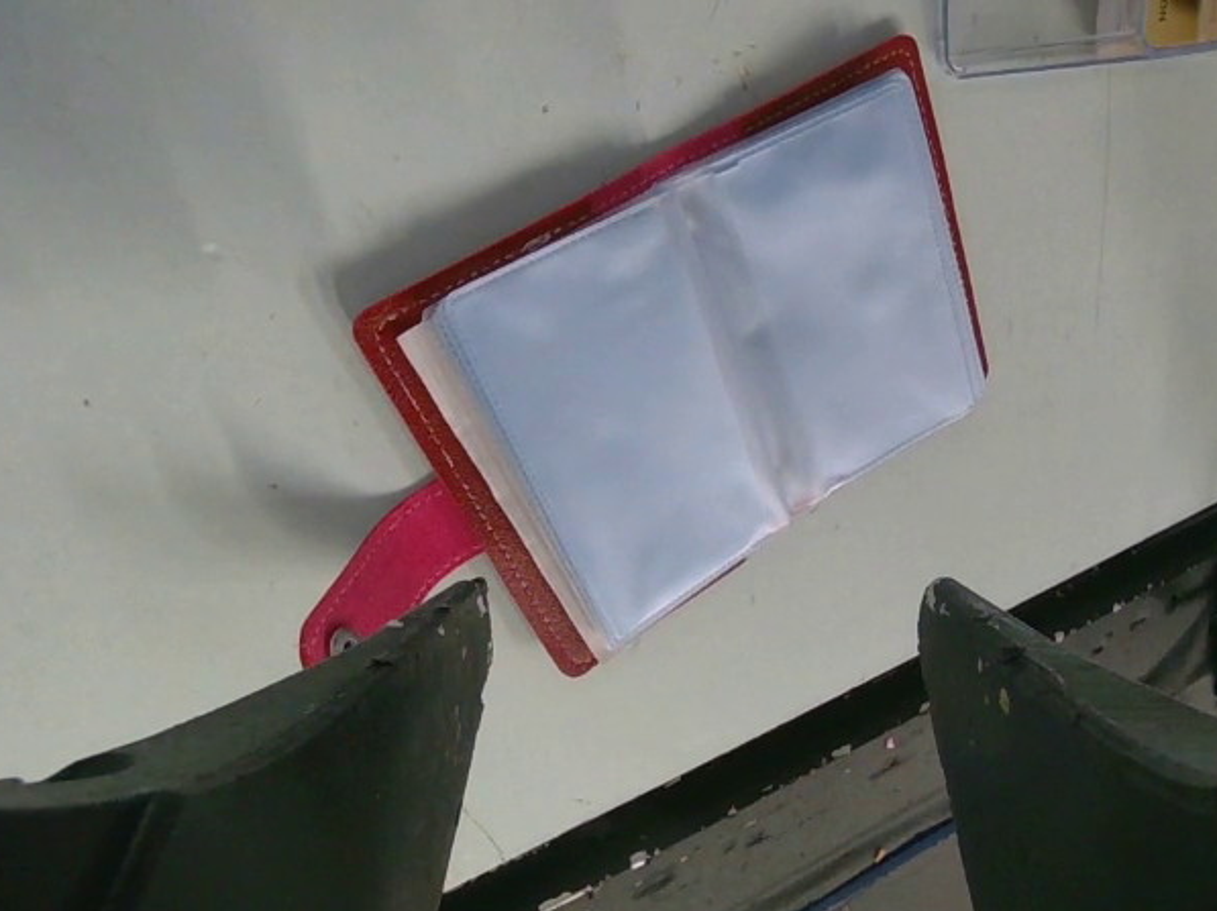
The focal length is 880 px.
true width of the wallet	9.9 cm.
the red cover seen at x=390, y=316 depth (from camera)	17.9 cm.
the wallet length estimate	14.8 cm.
